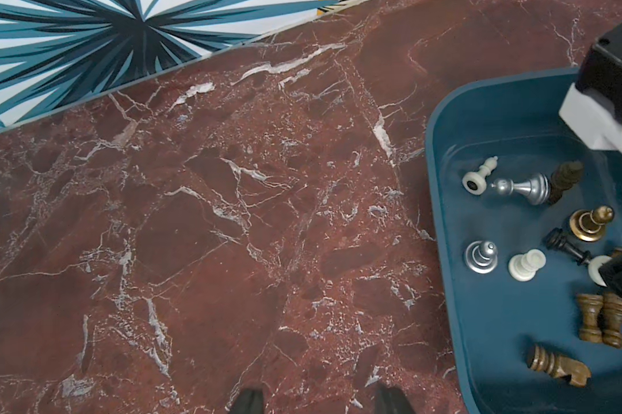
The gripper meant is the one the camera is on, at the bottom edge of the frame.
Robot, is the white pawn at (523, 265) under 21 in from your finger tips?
yes
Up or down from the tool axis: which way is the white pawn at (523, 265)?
down
